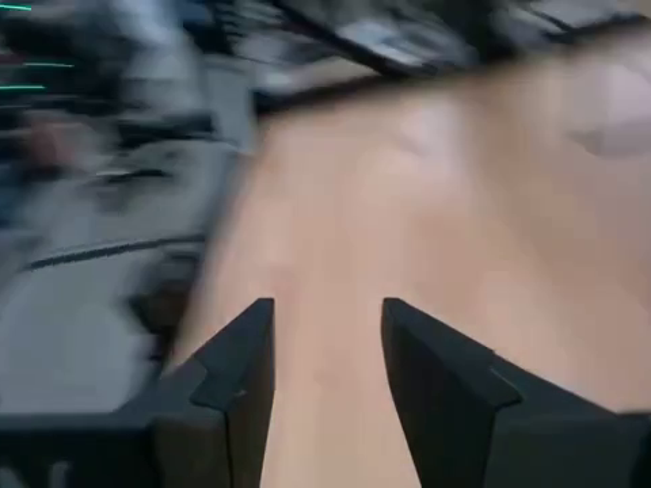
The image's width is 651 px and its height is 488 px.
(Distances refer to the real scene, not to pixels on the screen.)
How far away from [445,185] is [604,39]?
1.232 feet

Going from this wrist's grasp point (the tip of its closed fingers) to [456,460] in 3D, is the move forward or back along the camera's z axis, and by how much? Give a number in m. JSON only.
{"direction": "back", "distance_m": 0.038}

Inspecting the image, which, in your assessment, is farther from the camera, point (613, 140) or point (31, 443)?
point (613, 140)

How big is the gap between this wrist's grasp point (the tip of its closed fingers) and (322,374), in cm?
21.0

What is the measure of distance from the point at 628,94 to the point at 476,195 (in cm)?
23.7

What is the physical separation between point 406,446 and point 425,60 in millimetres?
571

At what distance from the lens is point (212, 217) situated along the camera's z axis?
1.684 feet

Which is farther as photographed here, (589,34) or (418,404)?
(589,34)

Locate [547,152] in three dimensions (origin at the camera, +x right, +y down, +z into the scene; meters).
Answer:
(0.221, -0.092, 0.457)

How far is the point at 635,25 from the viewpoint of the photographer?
630mm

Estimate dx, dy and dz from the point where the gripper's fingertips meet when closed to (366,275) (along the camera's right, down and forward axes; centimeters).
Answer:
(3.2, 0.8, 26.5)

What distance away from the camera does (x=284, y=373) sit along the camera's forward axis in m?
0.314

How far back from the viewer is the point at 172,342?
1.185 ft

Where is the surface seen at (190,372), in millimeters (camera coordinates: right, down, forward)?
(-21, 20, 66)

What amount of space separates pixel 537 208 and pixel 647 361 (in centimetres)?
16.2

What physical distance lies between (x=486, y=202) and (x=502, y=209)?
0.018 metres

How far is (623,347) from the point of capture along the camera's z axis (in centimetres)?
27.6

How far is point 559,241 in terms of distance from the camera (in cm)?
35.7

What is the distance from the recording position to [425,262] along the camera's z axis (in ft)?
1.221

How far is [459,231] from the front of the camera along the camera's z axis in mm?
393

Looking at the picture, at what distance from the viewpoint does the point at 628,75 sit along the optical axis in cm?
54.0

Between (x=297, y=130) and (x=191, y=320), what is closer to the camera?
(x=191, y=320)

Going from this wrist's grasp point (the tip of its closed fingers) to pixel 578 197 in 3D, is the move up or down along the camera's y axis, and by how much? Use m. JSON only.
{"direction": "up", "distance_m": 0.059}

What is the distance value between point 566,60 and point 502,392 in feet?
2.216

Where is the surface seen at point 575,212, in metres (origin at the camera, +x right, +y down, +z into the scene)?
(0.206, -0.026, 0.379)

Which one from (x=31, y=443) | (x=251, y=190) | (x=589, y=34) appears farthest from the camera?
(x=589, y=34)

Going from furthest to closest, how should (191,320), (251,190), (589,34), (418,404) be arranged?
(589,34) → (251,190) → (191,320) → (418,404)
